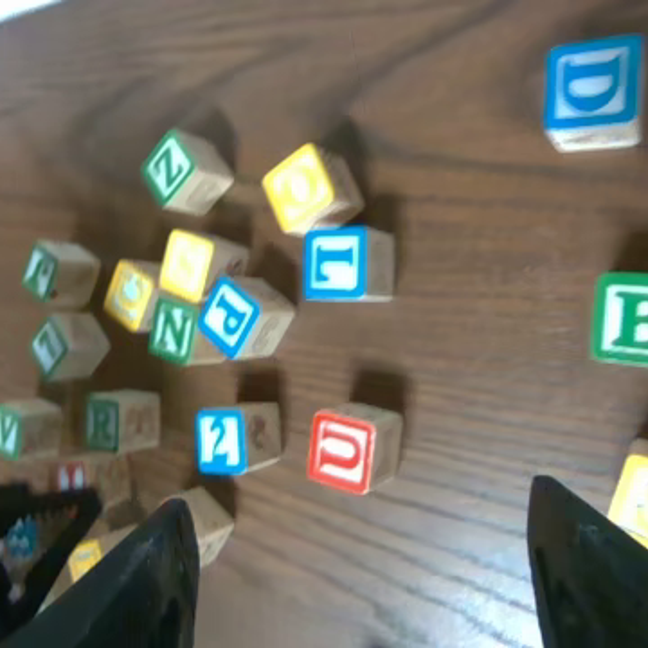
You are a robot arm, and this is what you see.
[request] How far away from the viewer does the yellow block located at (299,186) sit, in centimetres? Tell me briefly.
[reply] That's 25.9 cm.
[request] In this picture, the yellow block located at (299,186) is left of the gripper or right? Tell me briefly.
[reply] Left, that's it.
[request] In the gripper's frame of reference, is the yellow block located at (299,186) up or down from the jaws' axis, and how much, in centimetres? Tell me briefly.
[reply] Shift 1.8 cm up to line up.
